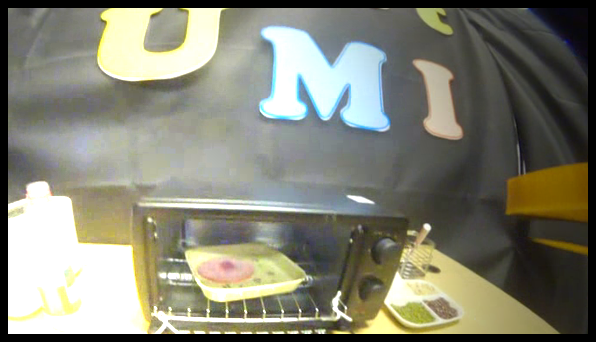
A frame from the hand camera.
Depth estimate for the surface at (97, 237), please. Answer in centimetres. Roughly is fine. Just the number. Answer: 55
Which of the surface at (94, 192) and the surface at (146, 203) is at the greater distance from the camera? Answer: surface at (94, 192)
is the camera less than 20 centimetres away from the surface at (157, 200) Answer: no
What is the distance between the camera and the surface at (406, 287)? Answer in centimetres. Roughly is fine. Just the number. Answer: 47
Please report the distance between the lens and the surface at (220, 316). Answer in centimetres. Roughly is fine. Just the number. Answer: 31
